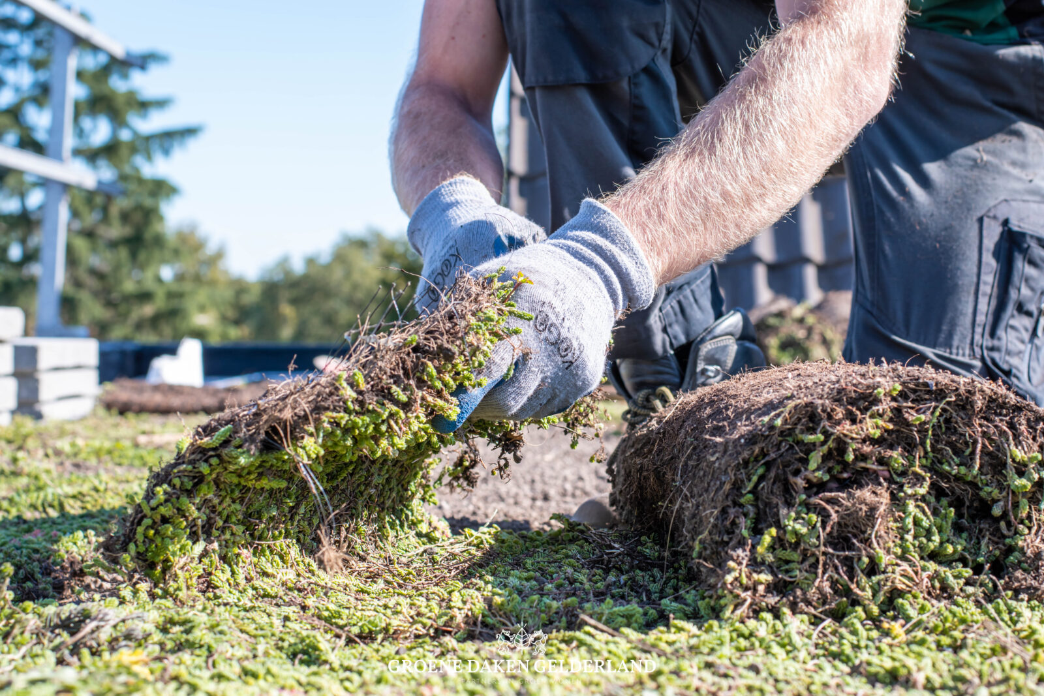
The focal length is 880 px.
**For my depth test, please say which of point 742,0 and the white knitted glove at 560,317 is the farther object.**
Point 742,0 sits farther back.

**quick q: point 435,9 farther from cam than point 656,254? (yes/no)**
Yes.

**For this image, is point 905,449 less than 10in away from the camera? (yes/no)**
No.

